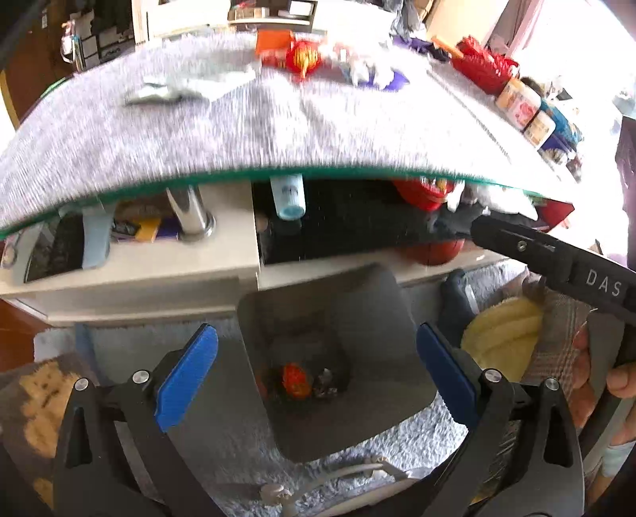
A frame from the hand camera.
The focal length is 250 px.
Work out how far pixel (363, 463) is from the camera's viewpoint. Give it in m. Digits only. 0.353
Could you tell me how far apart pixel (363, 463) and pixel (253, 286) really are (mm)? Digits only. 415
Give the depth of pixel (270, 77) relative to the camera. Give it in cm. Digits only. 18.7
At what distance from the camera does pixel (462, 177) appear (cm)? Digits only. 17.4
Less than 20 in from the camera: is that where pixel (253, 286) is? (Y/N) Y
